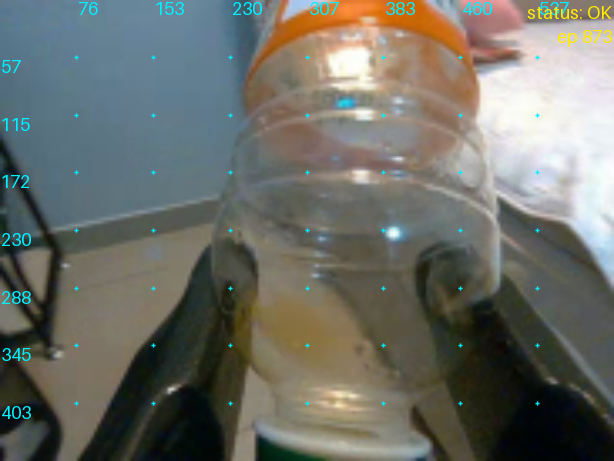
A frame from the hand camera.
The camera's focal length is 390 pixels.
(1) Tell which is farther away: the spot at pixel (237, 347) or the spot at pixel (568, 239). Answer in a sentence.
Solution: The spot at pixel (568, 239), it's more distant.
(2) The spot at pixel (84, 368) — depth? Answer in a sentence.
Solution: The depth is 84.9 cm.
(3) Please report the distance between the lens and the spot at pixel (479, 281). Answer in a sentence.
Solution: I'd estimate 7.1 cm.
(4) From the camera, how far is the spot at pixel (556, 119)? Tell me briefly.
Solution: Maybe 52.4 cm.
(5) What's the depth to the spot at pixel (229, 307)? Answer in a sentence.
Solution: Its depth is about 7.2 cm.
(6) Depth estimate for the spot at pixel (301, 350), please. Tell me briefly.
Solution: Around 7.3 cm.
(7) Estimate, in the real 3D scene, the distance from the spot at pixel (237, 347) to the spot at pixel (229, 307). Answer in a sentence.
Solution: That's roughly 0.9 cm.
